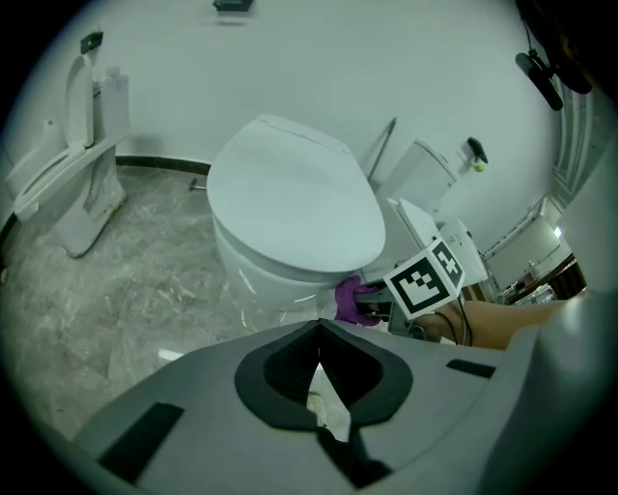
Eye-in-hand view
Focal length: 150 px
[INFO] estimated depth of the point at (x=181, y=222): 0.59 metres.
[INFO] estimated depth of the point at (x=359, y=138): 0.77 metres.
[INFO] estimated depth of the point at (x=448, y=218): 1.27 metres.
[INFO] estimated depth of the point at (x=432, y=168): 0.57 metres.
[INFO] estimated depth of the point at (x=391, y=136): 0.74 metres.
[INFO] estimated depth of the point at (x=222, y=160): 0.22 metres.
